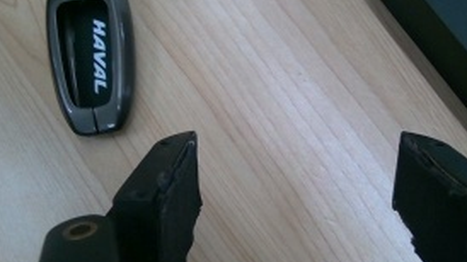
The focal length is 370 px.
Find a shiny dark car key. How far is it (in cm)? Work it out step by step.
Position in the image: (89, 11)
Edge pixels: (48, 37), (129, 30)
Size in pixels = √((129 − 48)² + (37 − 30)²) = 81 px
True size ≈ 3.9 cm
Depth = focal length × true size / size in pixels = 370 × 3.9 / 81 = 17.8 cm
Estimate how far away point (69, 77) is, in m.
0.177
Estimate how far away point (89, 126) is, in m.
0.175
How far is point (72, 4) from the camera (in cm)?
18.0
